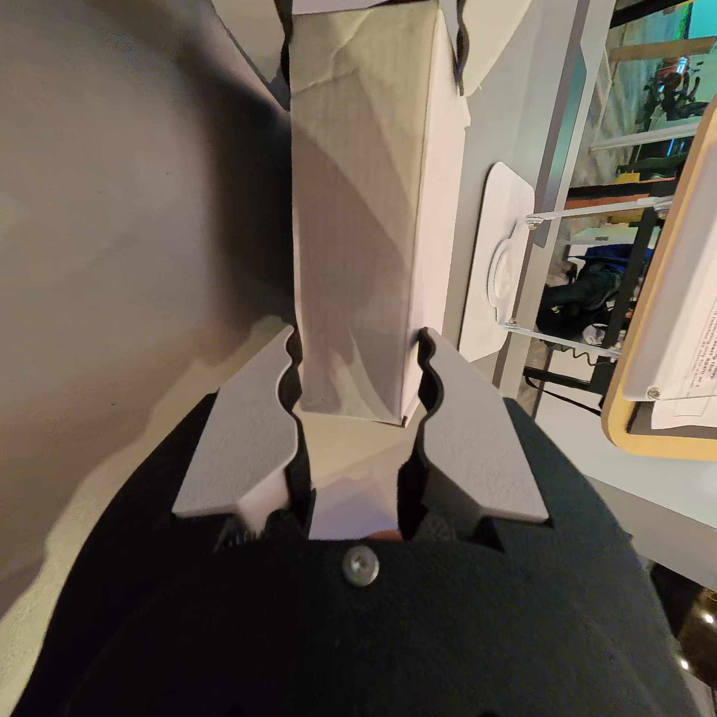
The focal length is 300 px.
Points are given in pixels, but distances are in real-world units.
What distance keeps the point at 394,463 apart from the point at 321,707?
297 millimetres

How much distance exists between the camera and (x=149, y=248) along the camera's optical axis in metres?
0.124

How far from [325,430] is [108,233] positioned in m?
0.169

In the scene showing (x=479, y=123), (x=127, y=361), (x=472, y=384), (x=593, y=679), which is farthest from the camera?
(x=479, y=123)

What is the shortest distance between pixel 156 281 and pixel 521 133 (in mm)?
421

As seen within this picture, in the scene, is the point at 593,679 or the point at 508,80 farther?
the point at 508,80

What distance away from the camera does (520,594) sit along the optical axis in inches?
1.83

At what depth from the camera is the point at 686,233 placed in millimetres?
249

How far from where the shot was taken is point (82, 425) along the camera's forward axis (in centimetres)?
12.2

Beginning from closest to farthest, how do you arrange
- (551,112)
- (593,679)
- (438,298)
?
(593,679), (438,298), (551,112)

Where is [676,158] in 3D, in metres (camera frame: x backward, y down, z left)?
(-3.583, -2.377, -3.787)

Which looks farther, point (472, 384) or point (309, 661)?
point (472, 384)

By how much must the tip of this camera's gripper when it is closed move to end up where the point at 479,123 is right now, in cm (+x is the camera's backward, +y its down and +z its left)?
(-12.8, -20.4, -11.2)

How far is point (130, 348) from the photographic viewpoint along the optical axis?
12.8cm

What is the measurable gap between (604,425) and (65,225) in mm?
423

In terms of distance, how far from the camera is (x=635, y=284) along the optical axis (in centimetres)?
131.8

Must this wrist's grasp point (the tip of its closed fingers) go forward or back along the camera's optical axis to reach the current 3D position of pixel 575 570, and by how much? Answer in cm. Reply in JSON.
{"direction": "back", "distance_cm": 10.0}

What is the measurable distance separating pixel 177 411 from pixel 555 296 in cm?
239.2

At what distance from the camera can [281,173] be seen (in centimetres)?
15.6

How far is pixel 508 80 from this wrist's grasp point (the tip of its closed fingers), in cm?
33.5

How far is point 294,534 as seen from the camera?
57 mm

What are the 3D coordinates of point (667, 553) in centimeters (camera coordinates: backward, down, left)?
(-384.8, 250.0, -395.2)

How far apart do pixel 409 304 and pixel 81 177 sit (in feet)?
0.413

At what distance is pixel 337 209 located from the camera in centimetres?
11.6

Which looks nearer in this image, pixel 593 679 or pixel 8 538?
pixel 593 679

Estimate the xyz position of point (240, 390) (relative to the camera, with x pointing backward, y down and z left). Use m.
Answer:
(-0.093, 0.010, 0.037)

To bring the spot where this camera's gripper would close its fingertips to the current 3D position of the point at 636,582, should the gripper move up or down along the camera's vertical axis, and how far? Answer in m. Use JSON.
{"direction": "down", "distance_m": 0.053}
